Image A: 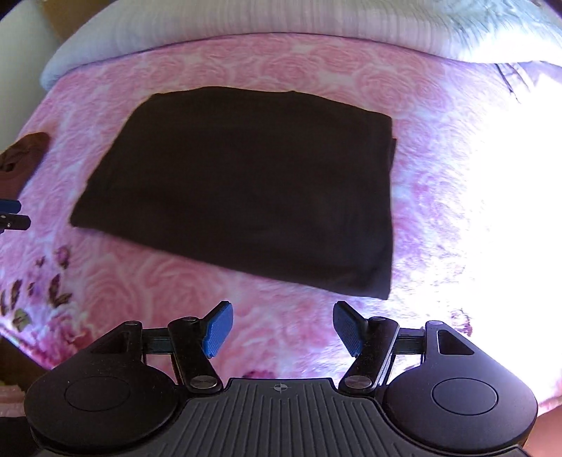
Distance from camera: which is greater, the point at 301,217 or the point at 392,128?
point at 392,128
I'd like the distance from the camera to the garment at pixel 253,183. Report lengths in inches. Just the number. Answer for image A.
14.3
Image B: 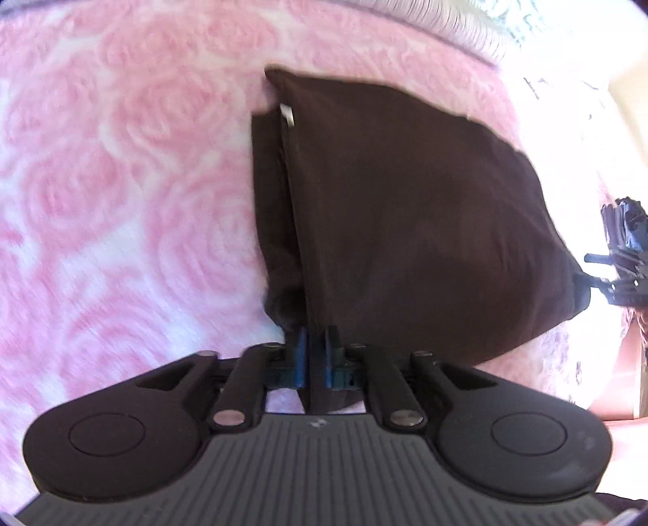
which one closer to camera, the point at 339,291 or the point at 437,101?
point at 339,291
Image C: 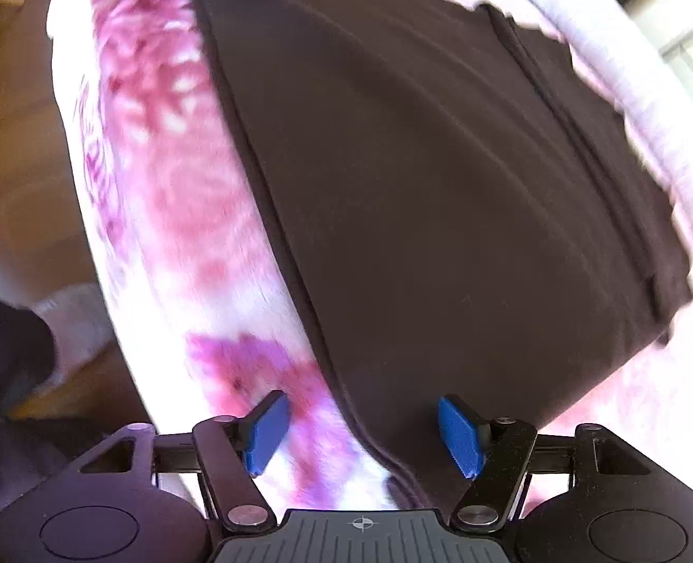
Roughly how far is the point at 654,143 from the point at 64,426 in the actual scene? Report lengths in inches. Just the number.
41.0
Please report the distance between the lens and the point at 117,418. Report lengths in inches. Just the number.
19.1
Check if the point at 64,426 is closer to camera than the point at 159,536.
No
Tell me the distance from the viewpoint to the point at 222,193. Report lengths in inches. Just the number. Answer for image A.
14.1
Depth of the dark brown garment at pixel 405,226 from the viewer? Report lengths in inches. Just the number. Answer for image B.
9.5
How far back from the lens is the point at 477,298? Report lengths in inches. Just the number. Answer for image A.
11.8
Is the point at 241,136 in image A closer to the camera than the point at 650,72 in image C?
Yes
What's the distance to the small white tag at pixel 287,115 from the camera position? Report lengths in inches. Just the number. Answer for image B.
9.0
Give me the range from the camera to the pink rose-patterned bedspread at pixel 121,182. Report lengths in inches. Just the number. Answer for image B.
7.1
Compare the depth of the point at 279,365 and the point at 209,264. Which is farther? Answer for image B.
point at 209,264
